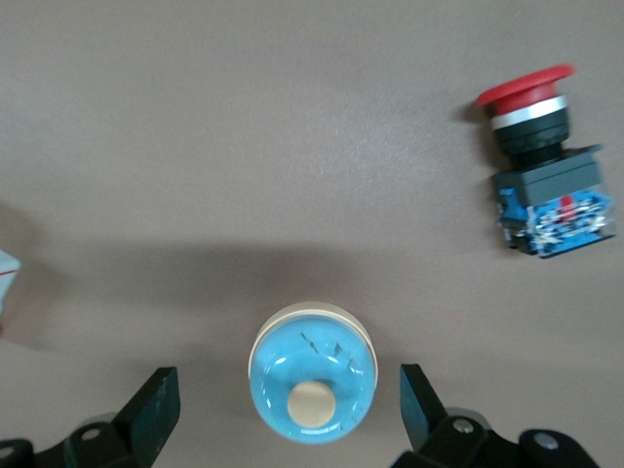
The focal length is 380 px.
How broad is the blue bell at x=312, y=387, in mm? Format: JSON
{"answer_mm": 58}
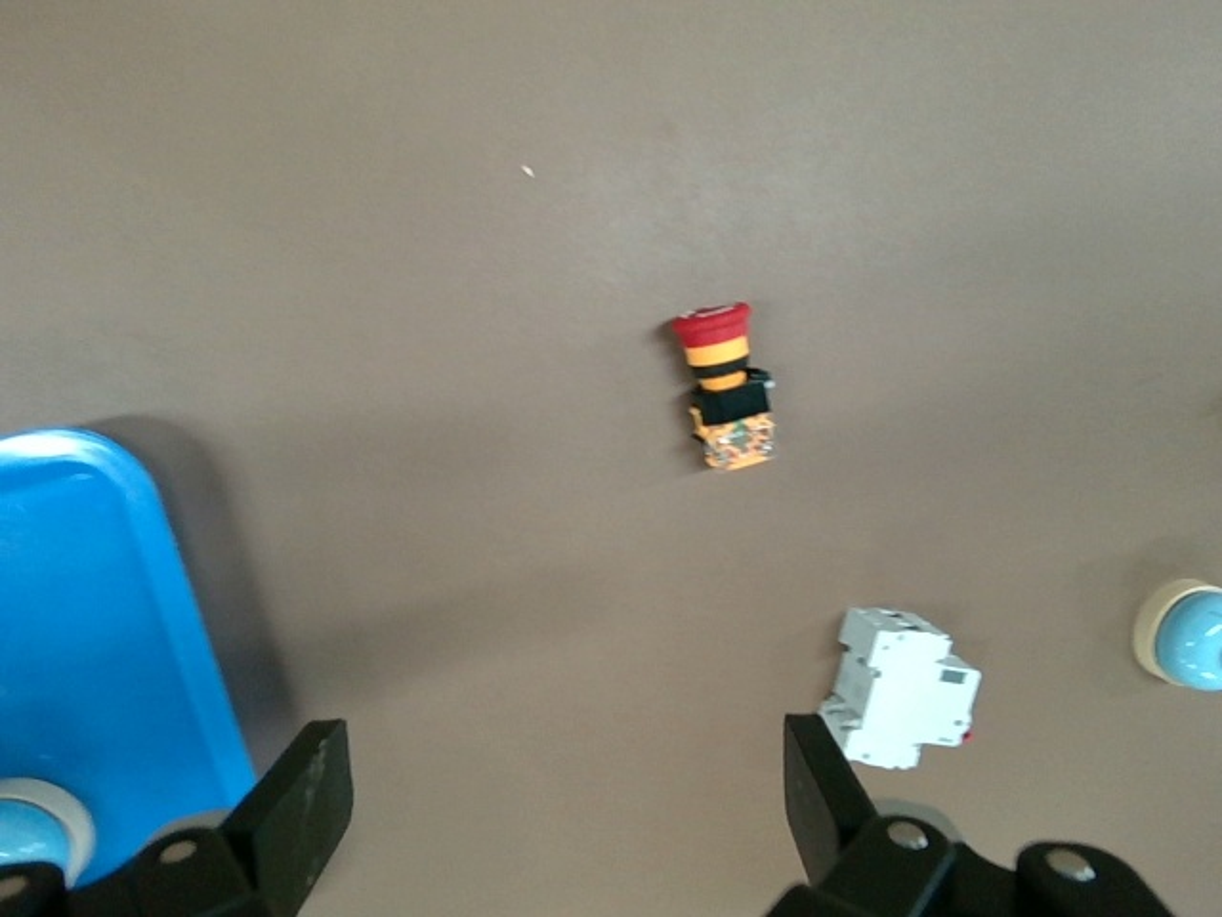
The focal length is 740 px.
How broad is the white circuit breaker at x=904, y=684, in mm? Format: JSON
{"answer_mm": 72}
